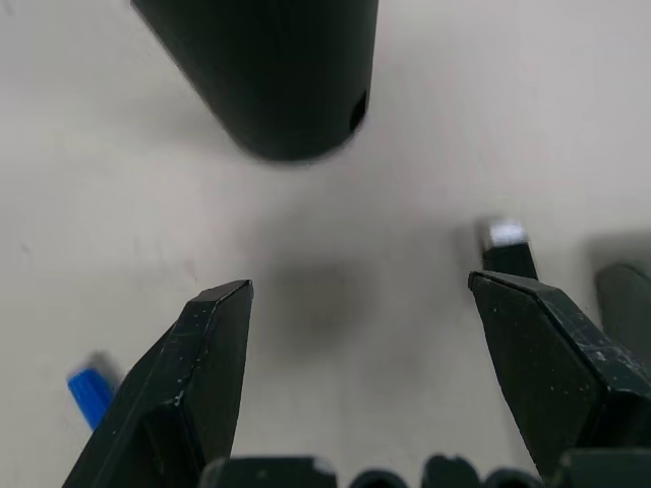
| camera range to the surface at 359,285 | 0.145 metres |
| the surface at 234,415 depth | 0.081 metres |
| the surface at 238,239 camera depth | 0.155 metres |
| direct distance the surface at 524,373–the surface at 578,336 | 0.016 metres |
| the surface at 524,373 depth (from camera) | 0.079 metres |
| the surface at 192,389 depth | 0.063 metres |
